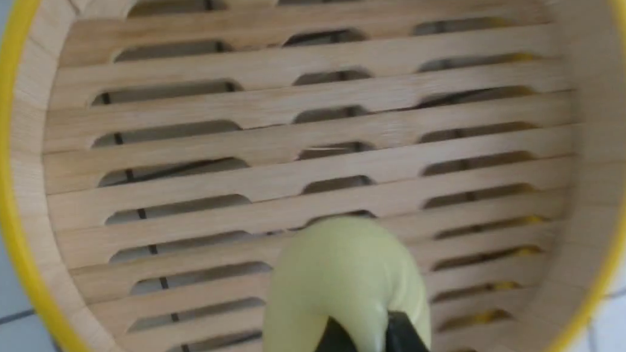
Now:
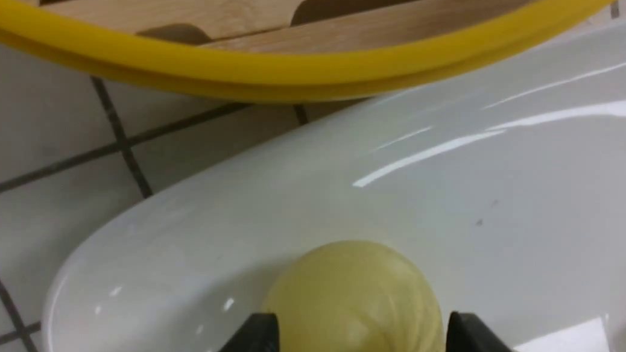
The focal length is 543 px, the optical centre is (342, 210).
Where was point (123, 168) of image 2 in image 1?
out of view
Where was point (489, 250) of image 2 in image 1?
out of view
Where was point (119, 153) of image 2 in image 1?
out of view
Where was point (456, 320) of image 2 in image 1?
on the gripper
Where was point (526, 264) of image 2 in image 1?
out of view
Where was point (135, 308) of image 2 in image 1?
out of view
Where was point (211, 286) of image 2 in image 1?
out of view
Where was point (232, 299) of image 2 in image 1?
out of view
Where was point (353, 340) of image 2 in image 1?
out of view
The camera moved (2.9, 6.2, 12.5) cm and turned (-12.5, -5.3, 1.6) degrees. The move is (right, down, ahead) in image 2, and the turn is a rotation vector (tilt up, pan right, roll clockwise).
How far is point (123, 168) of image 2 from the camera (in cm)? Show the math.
Match in image 1: out of view, so can't triangulate
Depth ≈ 15.3 cm
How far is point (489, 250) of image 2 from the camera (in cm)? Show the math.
Match in image 1: out of view, so can't triangulate
Depth ≈ 16.1 cm
